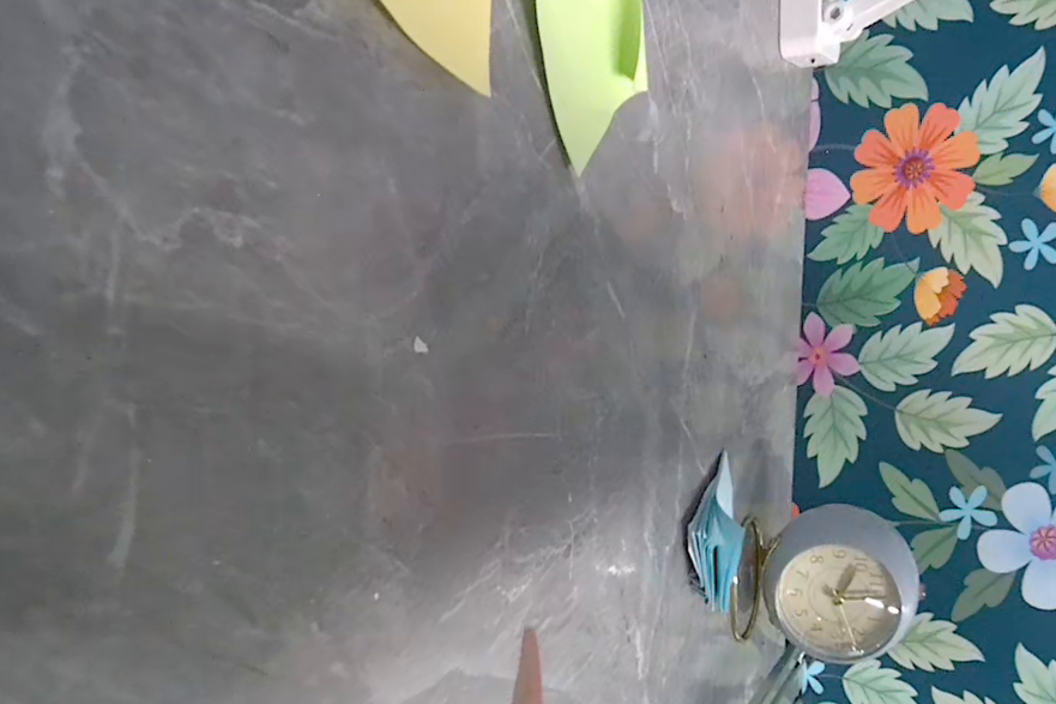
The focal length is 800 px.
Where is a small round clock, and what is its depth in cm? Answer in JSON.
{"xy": [843, 565], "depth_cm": 46.7}
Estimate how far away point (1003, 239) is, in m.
0.582
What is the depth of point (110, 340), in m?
0.135
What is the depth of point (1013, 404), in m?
0.593
